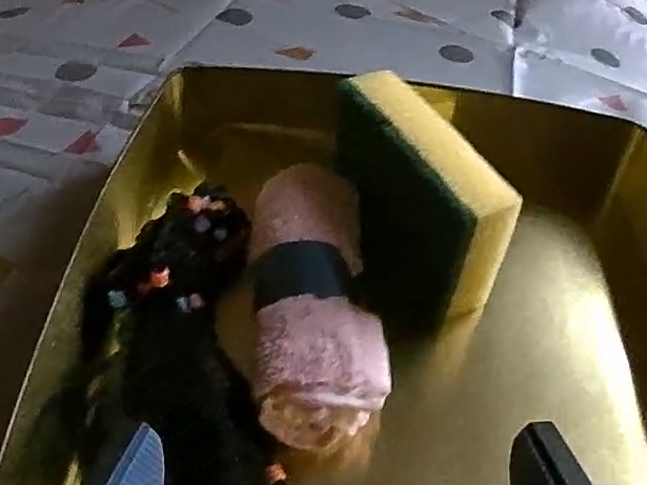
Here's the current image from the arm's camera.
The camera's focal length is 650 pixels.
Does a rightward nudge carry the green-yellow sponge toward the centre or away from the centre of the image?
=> away from the centre
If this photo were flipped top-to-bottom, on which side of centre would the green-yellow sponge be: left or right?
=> right
